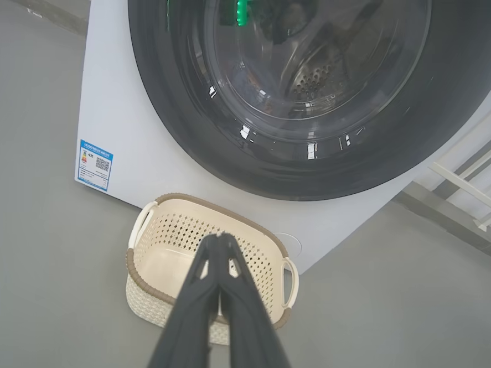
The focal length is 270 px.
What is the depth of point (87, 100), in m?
0.445
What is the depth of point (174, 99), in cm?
39.5
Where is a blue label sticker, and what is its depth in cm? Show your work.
Location: (95, 158)
Opposite edges: (78, 162), (110, 168)
Size in the image = sqrt((110 - 78)^2 + (168 - 162)^2) = 33 px
Actual size: about 6.5 cm
Depth = focal length * actual size / size in the image = 270 * 6.5 / 33 = 53.2 cm
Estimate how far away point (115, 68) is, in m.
0.405
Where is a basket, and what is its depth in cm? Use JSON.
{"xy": [181, 217], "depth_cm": 53.3}
